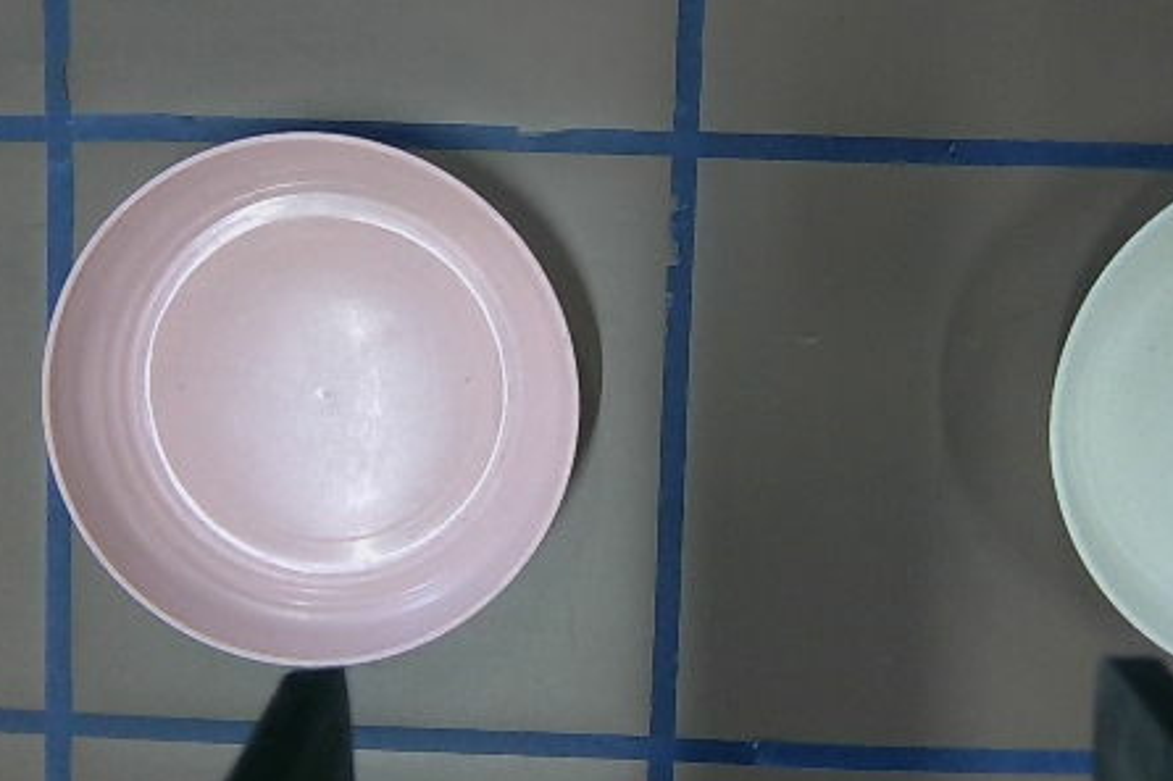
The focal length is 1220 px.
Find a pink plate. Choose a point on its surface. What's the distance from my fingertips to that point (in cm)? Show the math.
Where the fingertips would meet: pixel (714, 689), depth ≈ 16.0 cm
Pink plate: pixel (311, 379), depth ≈ 48.2 cm
Forward = object depth - fingertip depth = 48.2 - 16.0 = 32.2 cm
Right of the fingertips ≈ -13.4 cm
Down from the fingertips ≈ -0.7 cm
Distance = √(forward² + right² + down²) = √(32.2² + (-13.4)² + (-0.7)²) = 34.9 cm
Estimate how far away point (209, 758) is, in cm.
49.7
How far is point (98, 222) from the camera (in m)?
0.481
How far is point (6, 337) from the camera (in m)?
0.486
